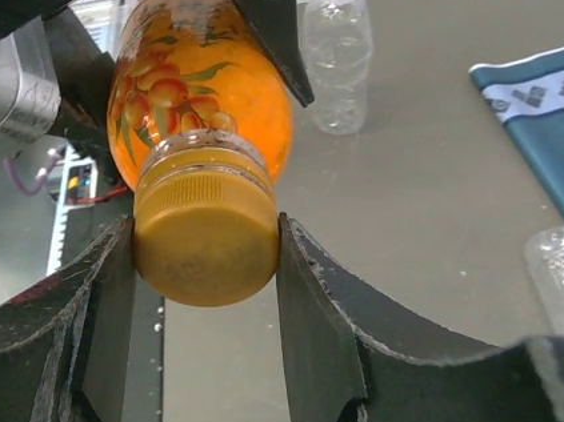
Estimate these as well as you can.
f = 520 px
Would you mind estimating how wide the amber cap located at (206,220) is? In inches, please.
1.4 inches
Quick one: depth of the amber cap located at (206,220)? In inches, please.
5.1 inches
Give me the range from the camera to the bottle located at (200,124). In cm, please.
15.0 centimeters
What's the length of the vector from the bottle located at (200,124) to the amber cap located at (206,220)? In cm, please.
3.3 centimeters
